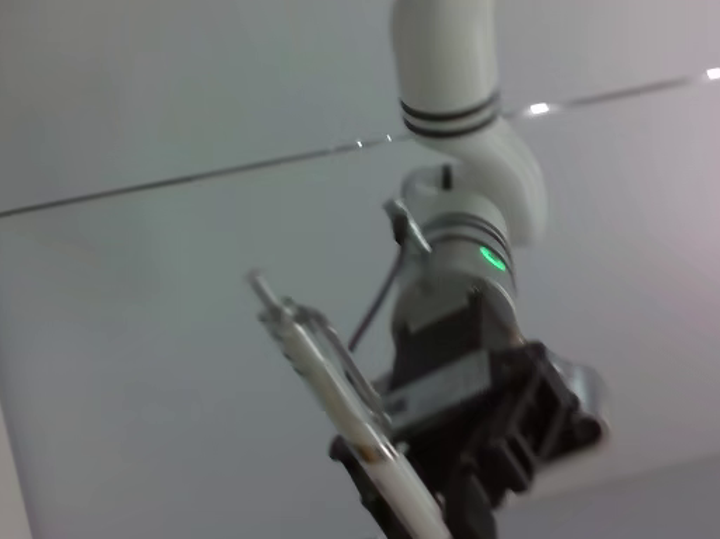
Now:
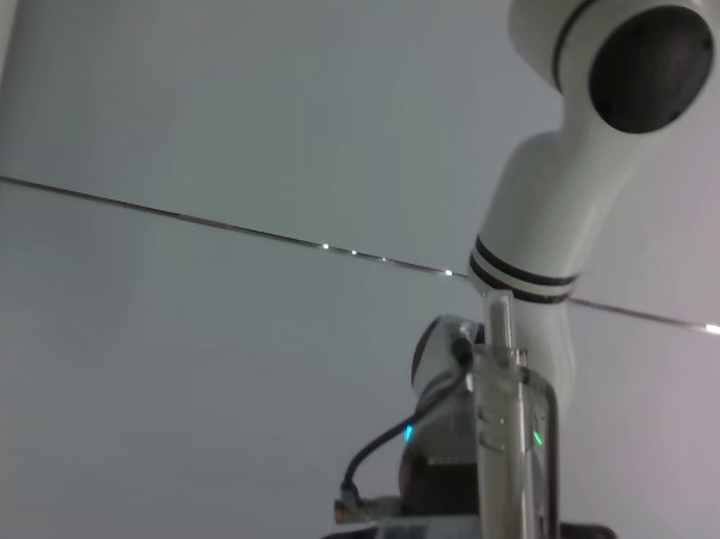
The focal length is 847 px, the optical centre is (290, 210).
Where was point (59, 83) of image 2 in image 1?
out of view
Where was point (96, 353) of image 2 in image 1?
[130, 332]
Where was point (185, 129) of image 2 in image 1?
[119, 105]
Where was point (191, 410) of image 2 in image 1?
[234, 345]
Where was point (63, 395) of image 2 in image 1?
[119, 378]
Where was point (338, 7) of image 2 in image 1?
out of view
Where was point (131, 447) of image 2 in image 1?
[196, 397]
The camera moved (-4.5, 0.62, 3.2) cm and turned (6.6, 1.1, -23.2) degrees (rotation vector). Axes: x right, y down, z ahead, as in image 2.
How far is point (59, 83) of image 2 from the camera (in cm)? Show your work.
Match in image 1: out of view, so can't triangulate
Depth: about 72.2 cm
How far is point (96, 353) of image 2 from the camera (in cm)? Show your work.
Match in image 1: (130, 332)
Lens distortion: small
Corrected for the turn = (130, 332) rotated by (-6.6, -1.1, 23.2) degrees = (55, 353)
Parallax in x = 55 - 96 = -41 px
Pixels from centre = 55 - 290 = -235 px
Depth = (focal length * move right - pixels from centre * move ahead) / parallax = (847 * (-4.5) - (-235) * 3.2) / (-41) = (-3811.5 - (-752)) / (-41) = -3059.5 / (-41) = 74.6 cm
